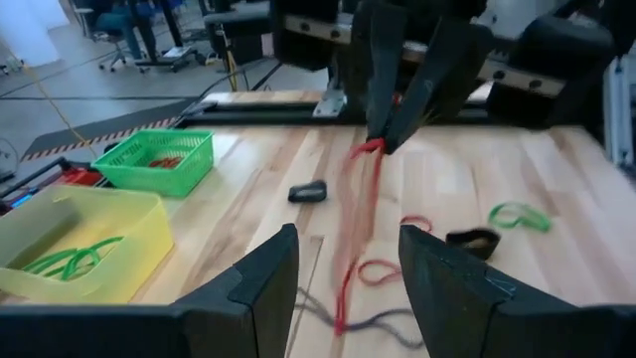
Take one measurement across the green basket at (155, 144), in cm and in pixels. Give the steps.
Actual size ≈ 16.1 cm
Opposite edges: (101, 156), (211, 166)
Size in the image = √((211 − 101)² + (166 − 156)²) = 110 px
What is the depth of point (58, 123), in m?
3.127
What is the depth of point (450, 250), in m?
0.084
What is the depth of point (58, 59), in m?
4.813
